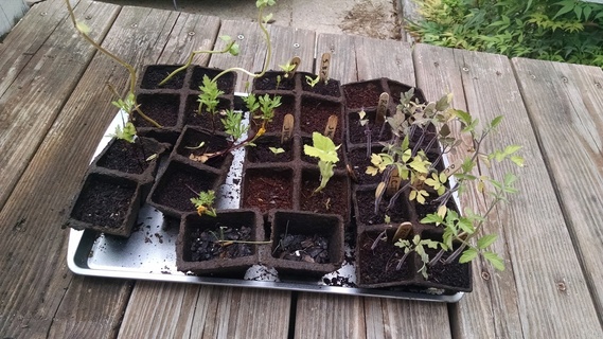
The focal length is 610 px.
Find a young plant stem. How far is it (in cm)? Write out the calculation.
Position in the image: (191, 60)
Edges: (159, 83), (234, 41)
Apparent size = √((234 − 159)² + (83 − 41)²) = 86 px
Real size ≈ 8.4 cm
Distance from the camera = focal length × real size ÷ apparent size = 610 × 8.4 ÷ 86 = 59.6 cm
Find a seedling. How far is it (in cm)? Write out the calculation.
Position in the image: (323, 157)
Edges: (318, 132), (325, 185)
Apparent size = √((325 − 318)² + (185 − 132)²) = 53 px
Real size ≈ 4.3 cm
Distance from the camera = focal length × real size ÷ apparent size = 610 × 4.3 ÷ 53 = 49.5 cm
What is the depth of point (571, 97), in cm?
72.7
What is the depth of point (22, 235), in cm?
55.2
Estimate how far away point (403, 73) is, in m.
0.741
